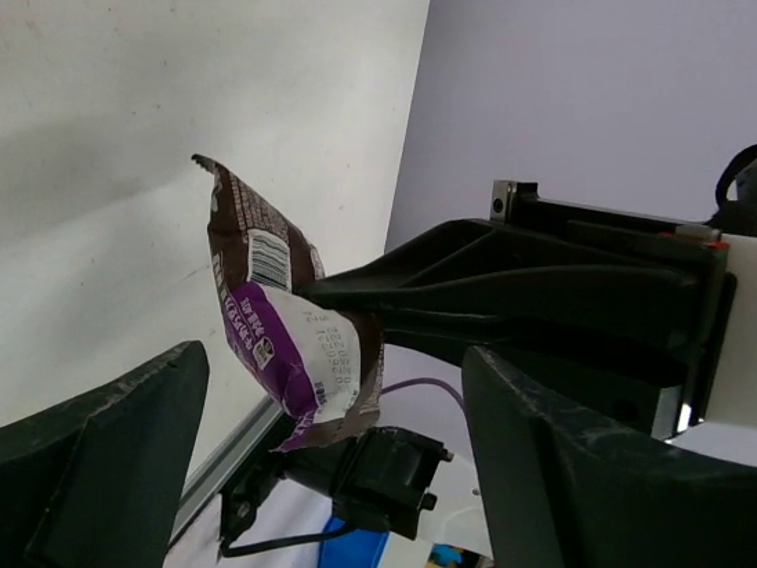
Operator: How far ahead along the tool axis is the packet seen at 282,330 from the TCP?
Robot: 1.4 centimetres.
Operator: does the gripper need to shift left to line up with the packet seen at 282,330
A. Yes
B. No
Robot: A. Yes
